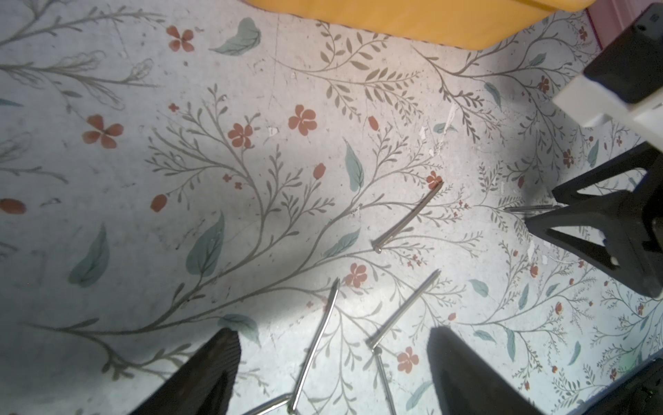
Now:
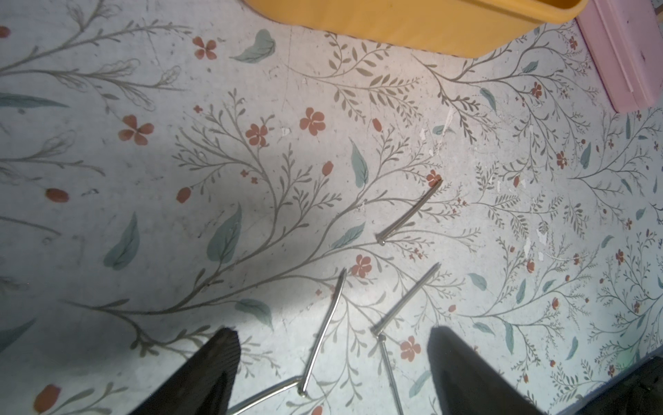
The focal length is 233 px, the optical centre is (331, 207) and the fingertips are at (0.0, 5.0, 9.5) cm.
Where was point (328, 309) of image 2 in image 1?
[320, 321]
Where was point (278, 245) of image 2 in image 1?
[265, 255]
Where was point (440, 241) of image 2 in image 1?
[440, 247]
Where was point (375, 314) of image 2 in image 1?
[370, 325]
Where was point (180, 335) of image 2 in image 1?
[157, 355]
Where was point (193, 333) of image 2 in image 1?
[172, 353]
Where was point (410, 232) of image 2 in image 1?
[408, 238]
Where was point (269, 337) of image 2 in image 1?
[256, 353]
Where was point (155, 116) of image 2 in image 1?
[125, 115]
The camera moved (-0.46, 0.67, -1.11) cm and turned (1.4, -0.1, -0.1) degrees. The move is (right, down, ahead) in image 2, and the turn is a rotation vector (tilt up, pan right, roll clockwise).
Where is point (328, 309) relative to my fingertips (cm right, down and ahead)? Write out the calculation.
Match in image 1: (320, 321)
Lens distortion: small
With the camera's turn undone = (320, 321) rotated by (-1.4, 0.1, 0.1) degrees = (320, 328)
Disparity in y = 328 - 309 = 19 px
Pixels from centre = 328 - 207 = 121 px
Depth = (focal length × move down - pixels from centre × move ahead) / disparity = (233 × 0.67 - 121 × (-1.11)) / 19 = (156.11 - (-134.31)) / 19 = 290.42 / 19 = 15.3 cm
Right of the camera ≈ -0.1 cm
Down from the camera ≈ 6.2 cm
Offset = (right, down, depth) - fingertips = (-0.1, 6.2, 15.3) - (0.0, 5.0, 9.5) = (-0.1, 1.2, 5.8) cm
Would closing now pinch that exact spot? no
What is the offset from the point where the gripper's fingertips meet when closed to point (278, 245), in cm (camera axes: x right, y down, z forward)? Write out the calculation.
Match in image 1: (265, 255)
Lens distortion: small
With the camera's turn undone = (265, 255) rotated by (-1.4, 0.1, 0.1) degrees = (265, 261)
Disparity in y = 261 - 245 = 16 px
Pixels from centre = 261 - 207 = 54 px
Depth = (focal length × move down - pixels from centre × move ahead) / disparity = (233 × 0.67 - 54 × (-1.11)) / 16 = (156.11 - (-59.94)) / 16 = 216.05 / 16 = 13.5 cm
Right of the camera = (x - centre x) × depth / focal length = (278 - 331) × 13.5 / 233 = -3.1 cm
Down from the camera = (y - centre y) × depth / focal length = (245 - 207) × 13.5 / 233 = 2.2 cm
Offset = (right, down, depth) - fingertips = (-3.1, 2.2, 13.5) - (0.0, 5.0, 9.5) = (-3.1, -2.8, 4.0) cm
Would closing now pinch that exact spot? no
